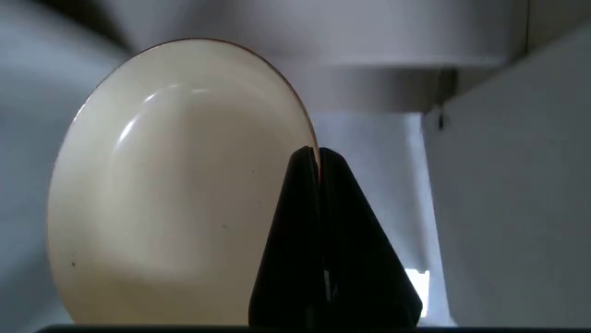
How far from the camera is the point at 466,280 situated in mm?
453

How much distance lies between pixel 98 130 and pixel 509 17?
34.7cm

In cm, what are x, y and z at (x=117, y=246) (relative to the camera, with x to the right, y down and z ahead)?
(-9.5, 4.4, 16.0)

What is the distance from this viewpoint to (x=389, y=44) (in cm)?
31.8

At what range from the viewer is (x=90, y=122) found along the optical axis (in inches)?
6.31

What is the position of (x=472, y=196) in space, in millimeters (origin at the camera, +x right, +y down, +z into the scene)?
(223, 41, 379)

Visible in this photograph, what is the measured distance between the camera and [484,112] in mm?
319

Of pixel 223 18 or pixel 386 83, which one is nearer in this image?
pixel 223 18

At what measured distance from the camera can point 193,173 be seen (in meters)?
0.168

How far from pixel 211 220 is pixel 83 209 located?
67mm

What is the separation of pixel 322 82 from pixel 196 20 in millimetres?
302

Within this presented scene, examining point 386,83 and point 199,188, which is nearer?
point 199,188

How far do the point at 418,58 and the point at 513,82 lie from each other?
0.089 metres

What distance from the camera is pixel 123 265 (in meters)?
0.157

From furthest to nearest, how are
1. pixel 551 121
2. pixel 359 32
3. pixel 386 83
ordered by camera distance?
1. pixel 386 83
2. pixel 359 32
3. pixel 551 121

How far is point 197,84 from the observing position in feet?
0.539

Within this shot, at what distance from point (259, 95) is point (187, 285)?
10.4cm

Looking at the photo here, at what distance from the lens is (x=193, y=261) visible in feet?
0.523

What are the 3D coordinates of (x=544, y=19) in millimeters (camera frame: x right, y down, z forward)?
(190, -110, 230)

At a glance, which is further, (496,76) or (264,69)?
(496,76)

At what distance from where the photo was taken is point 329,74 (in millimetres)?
598

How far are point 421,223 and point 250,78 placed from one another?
670 millimetres

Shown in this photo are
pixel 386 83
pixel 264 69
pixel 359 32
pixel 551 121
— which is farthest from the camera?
pixel 386 83
